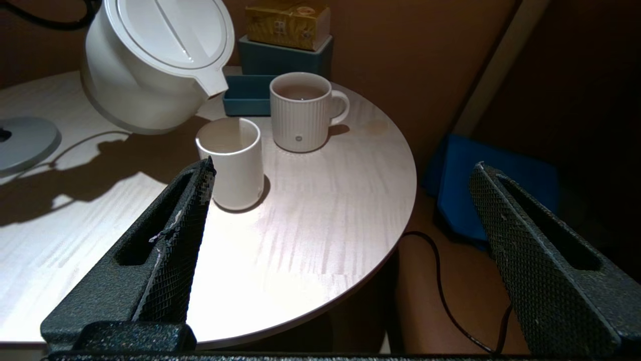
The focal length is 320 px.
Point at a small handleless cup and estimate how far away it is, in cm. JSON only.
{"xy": [230, 161], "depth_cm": 37.1}
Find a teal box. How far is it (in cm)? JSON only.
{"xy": [282, 55], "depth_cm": 61.4}
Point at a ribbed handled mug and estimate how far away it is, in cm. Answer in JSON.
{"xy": [303, 110], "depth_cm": 48.1}
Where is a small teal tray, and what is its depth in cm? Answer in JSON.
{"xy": [247, 95], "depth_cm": 62.4}
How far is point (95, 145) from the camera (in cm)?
51.3
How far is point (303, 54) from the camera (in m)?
0.605
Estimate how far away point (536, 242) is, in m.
0.080
